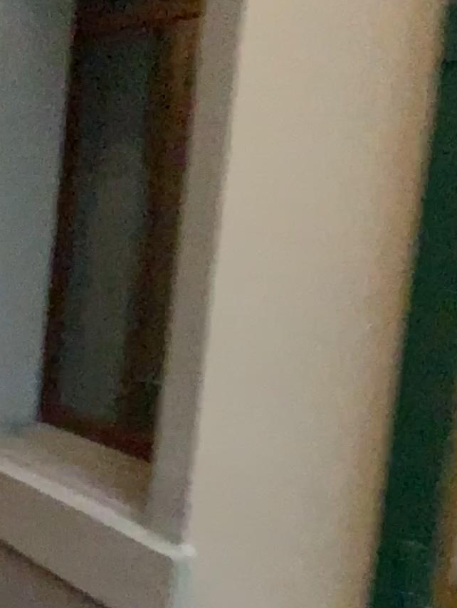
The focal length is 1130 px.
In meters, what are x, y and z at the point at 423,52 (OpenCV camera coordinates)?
(0.27, -0.35, 1.60)

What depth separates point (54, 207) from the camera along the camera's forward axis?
115 inches

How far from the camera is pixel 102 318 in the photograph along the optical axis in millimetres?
3000

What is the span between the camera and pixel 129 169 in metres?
3.03

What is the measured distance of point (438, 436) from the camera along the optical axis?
4.89ft

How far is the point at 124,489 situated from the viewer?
7.91ft

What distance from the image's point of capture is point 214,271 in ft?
6.52

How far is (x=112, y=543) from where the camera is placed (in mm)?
2134

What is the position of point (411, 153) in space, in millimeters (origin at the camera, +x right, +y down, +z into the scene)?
(255, -207, 1596)

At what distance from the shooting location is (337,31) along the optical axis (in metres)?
1.76

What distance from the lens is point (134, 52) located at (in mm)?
3012

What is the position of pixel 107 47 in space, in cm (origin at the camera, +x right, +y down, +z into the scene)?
(-30, -65, 297)
